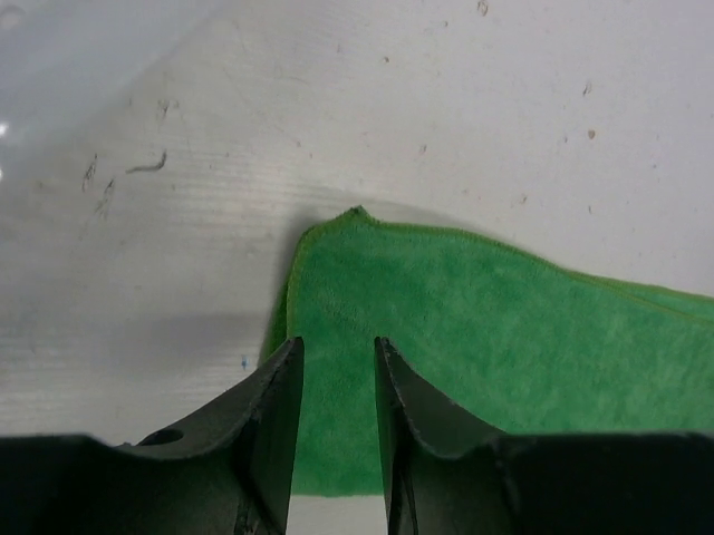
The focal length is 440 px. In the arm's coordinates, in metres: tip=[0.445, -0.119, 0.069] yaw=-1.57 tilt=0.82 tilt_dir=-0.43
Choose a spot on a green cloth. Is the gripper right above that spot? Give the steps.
Green cloth: at (547, 348)
Spot straight below the gripper: (294, 312)
Offset right in the picture ≈ 0.166 m
Offset up in the picture ≈ -0.038 m
Picture right, in the arm's axes = (cos(yaw), sin(yaw)) = (cos(-1.57), sin(-1.57)) = (0.001, -1.000)
Picture up, in the arm's axes = (-sin(yaw), cos(yaw)) = (1.000, 0.001)
Move = offset right × picture right + offset up × picture up = 0.166 × (0.001, -1.000) + (-0.038) × (1.000, 0.001) = (-0.038, -0.166) m
Goal = tip + move = (0.445, -0.119) + (-0.038, -0.166) = (0.407, -0.285) m
Length of the move = √((-0.038)² + (-0.166)²) = 0.170 m
Lined up (within 0.02 m)? 0.170 ≥ 0.02, so no
